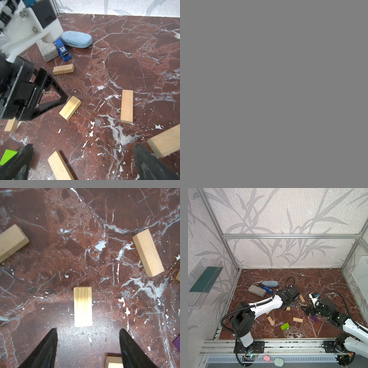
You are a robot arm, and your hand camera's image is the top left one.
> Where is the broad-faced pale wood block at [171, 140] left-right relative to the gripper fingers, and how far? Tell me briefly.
Close to 6.1 inches to the right.
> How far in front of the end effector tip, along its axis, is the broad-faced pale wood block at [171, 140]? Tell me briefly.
2.2 inches in the pointing direction.
